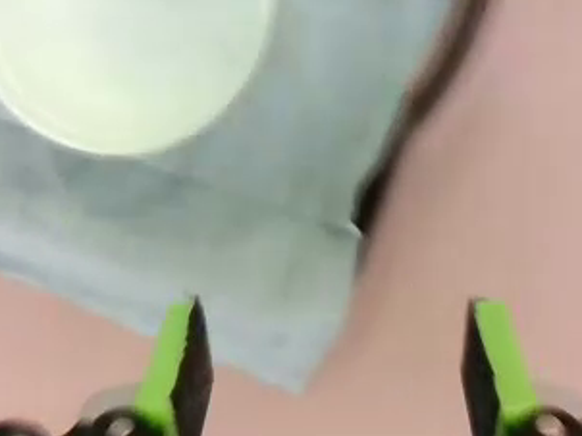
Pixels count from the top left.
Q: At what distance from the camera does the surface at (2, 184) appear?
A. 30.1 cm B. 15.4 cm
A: A
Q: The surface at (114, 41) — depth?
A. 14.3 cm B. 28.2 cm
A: B
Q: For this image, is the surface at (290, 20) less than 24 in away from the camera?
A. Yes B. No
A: A
